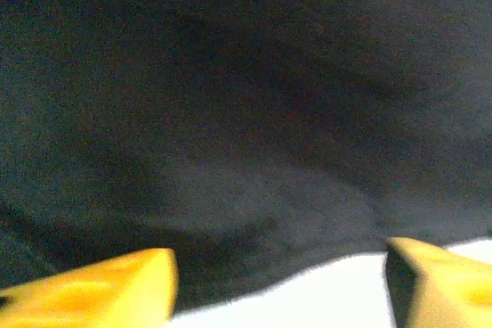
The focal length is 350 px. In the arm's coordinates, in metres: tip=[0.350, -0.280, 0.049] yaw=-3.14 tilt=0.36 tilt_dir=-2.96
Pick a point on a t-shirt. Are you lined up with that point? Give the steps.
T-shirt: pixel (276, 73)
Where the gripper would land: (244, 195)
Error right in the image: about 0.012 m
Error up in the image: about 0.042 m
Image right, in the arm's axes = (cos(yaw), sin(yaw)) = (cos(-3.14), sin(-3.14)) = (-1.000, -0.002)
Image up, in the arm's axes = (-sin(yaw), cos(yaw)) = (0.002, -1.000)
Move = error right * image right + error up * image up = 0.012 * (-1.000, -0.002) + 0.042 * (0.002, -1.000) = (-0.012, -0.042) m
Target = tip + move = (0.350, -0.280) + (-0.012, -0.042) = (0.338, -0.322) m
Distance to move = sqrt((-0.012)^2 + (-0.042)^2) = 0.044 m
Lined up (within 0.02 m)? 0.044 >= 0.02, so no
